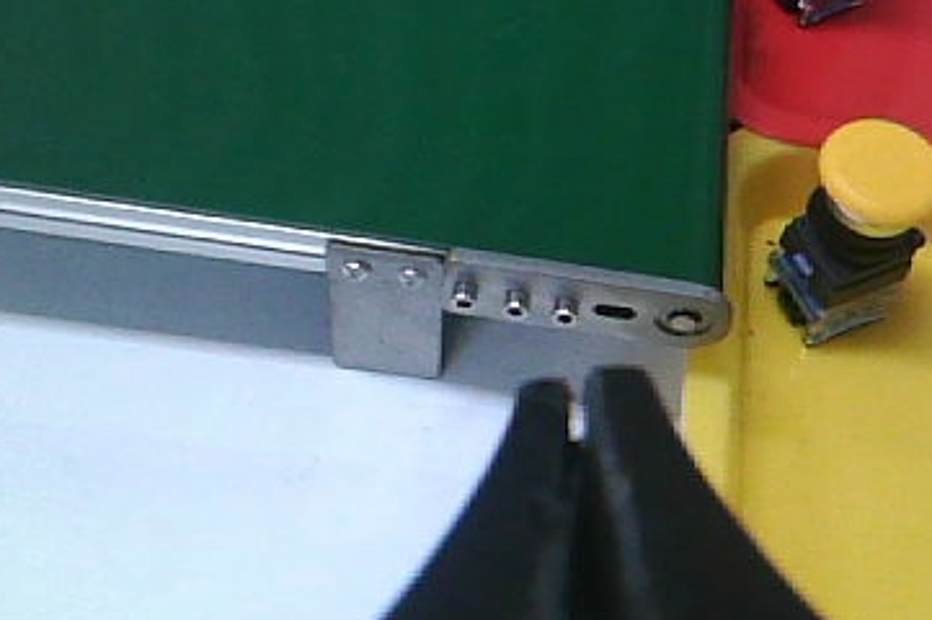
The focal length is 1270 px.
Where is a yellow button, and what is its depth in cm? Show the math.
Pixel: (879, 169)
Opposite edges: (856, 122), (908, 226)
Apparent size = √((908 − 856)² + (226 − 122)²) = 116 px
Physical size ≈ 3.6 cm
Depth = focal length × physical size ÷ apparent size = 1270 × 3.6 ÷ 116 = 39.4 cm
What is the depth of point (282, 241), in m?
0.351
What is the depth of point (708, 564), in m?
0.080
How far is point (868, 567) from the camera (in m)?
0.375
